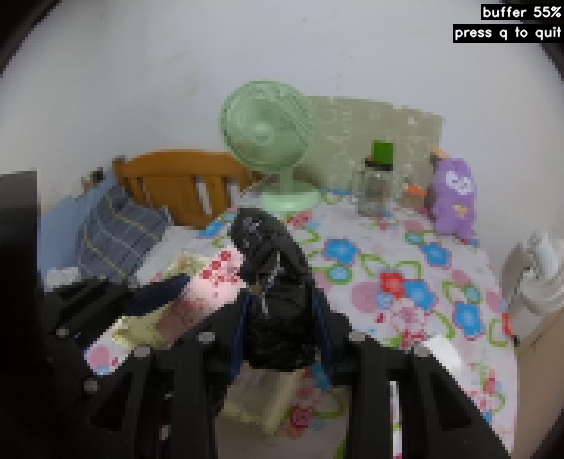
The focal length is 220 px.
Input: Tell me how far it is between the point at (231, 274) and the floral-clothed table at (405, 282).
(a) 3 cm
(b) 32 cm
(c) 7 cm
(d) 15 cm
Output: (b) 32 cm
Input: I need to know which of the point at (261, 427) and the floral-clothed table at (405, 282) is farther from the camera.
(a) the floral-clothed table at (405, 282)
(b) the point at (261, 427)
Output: (a) the floral-clothed table at (405, 282)
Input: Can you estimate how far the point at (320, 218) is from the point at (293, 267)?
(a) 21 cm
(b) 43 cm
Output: (b) 43 cm
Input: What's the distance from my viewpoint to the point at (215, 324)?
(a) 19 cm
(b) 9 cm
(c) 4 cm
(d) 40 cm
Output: (b) 9 cm
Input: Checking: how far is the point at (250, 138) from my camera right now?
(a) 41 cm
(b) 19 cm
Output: (a) 41 cm
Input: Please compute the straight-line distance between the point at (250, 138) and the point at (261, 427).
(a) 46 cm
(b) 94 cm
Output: (a) 46 cm
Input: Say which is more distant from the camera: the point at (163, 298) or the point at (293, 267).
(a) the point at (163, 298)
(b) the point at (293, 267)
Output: (a) the point at (163, 298)
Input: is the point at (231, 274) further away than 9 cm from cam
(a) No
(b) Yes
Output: (b) Yes
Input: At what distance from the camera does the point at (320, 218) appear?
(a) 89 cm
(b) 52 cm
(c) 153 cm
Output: (b) 52 cm
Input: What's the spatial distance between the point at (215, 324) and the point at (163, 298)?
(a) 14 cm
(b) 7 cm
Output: (b) 7 cm
